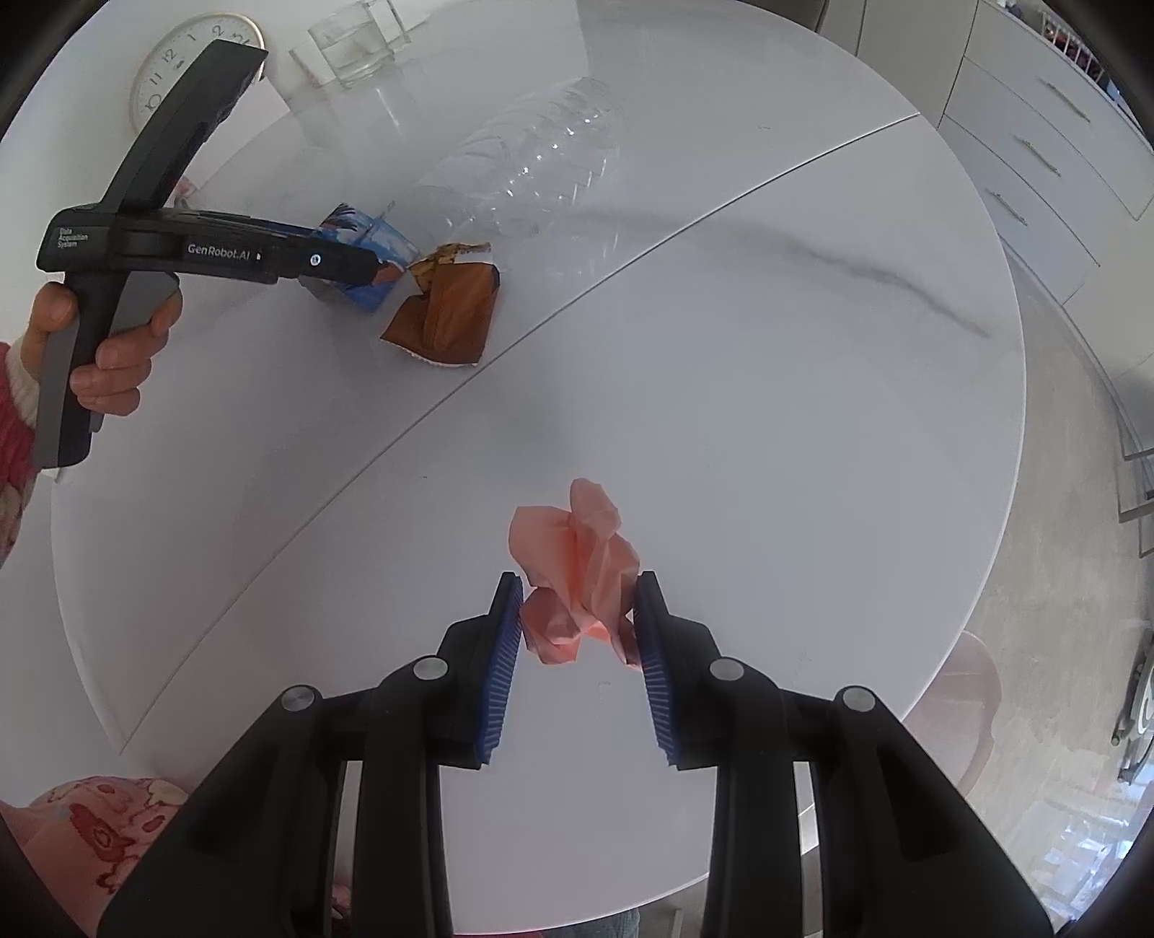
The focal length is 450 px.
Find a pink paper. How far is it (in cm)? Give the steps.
Location: (583, 568)
Edge pixels: (525, 572), (637, 572)
Apparent size = 637 − 525 = 112 px
True size ≈ 3.0 cm
Depth = focal length × true size / apparent size = 450 × 3.0 / 112 = 12.1 cm
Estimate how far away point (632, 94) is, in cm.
24.9
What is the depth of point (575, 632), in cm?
11.1
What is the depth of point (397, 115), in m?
0.297
